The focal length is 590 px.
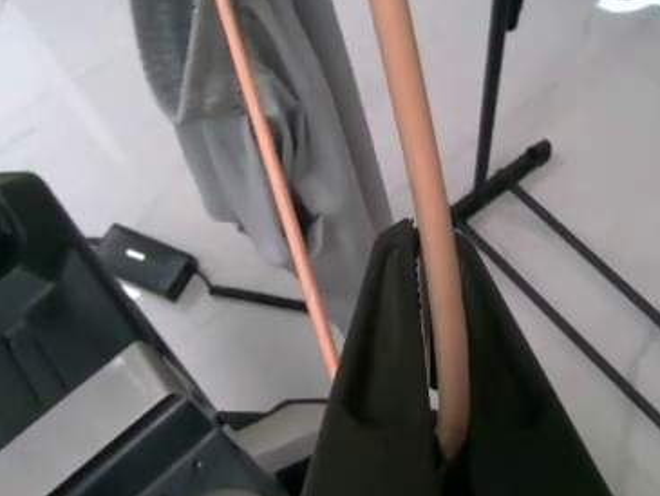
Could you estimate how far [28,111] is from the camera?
1476 millimetres

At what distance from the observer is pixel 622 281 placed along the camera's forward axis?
1083 millimetres

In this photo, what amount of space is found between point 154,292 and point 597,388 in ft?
2.843

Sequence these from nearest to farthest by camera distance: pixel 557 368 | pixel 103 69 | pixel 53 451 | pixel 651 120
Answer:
pixel 53 451, pixel 557 368, pixel 651 120, pixel 103 69

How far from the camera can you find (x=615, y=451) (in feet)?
3.139

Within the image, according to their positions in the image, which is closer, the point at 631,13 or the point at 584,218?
the point at 584,218

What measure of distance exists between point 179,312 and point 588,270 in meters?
0.815

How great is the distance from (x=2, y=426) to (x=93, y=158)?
1.073m

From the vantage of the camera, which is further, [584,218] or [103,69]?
[103,69]

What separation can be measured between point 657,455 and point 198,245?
0.957 m

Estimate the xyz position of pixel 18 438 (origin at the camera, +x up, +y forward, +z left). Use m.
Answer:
(-0.131, 0.409, 0.213)

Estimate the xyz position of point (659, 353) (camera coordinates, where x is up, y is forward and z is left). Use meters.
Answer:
(-0.193, 1.019, -0.600)

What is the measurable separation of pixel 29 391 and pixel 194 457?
0.424ft

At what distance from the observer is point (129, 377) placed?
0.414 meters

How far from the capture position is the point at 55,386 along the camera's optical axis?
42.4 cm

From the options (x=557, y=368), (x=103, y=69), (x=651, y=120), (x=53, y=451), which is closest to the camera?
(x=53, y=451)

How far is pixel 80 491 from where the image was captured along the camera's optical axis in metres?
0.392

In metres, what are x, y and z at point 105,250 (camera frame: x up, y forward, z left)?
(-0.007, 1.232, 0.459)

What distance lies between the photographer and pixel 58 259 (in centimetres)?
47.3

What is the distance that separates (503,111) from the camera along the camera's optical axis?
1.328m

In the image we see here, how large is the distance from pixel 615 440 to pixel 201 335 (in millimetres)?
785

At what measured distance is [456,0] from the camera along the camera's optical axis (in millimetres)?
1510

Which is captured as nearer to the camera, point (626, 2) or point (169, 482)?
point (169, 482)
